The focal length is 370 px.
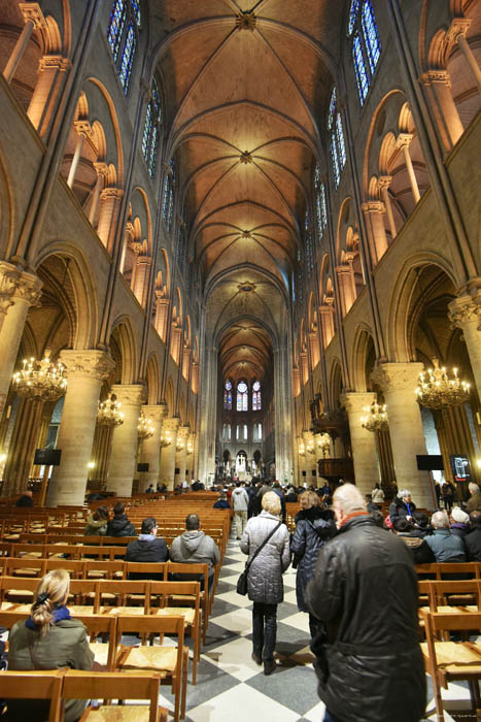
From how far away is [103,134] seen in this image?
11.8 meters

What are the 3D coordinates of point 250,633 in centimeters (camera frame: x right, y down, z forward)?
(11, 295, 401)

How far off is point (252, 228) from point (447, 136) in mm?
24693

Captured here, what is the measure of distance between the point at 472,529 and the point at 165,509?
22.5 feet

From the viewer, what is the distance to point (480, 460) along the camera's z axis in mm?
18328

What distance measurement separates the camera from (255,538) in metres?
3.48

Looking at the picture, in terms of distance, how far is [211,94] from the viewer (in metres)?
20.6

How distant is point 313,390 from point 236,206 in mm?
16486

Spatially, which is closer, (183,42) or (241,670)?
(241,670)

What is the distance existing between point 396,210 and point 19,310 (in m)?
18.7

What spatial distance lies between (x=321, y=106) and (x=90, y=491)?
23098 millimetres

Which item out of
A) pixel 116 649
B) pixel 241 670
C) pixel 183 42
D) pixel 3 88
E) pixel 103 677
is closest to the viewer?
pixel 103 677

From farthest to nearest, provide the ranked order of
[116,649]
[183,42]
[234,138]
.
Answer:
[234,138] > [183,42] > [116,649]

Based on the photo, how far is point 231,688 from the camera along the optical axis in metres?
2.91

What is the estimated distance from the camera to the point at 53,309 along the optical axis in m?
20.7

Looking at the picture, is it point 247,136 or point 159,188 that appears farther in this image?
point 247,136

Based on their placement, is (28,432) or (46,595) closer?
(46,595)

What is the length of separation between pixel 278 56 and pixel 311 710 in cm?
2427

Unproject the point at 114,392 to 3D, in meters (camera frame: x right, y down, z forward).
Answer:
(-4.86, 1.22, 14.32)

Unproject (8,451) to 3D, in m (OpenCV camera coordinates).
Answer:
(-12.75, 4.96, 20.36)

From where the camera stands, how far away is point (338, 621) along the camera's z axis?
162cm

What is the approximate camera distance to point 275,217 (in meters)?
29.3

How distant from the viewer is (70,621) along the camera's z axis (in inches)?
75.4
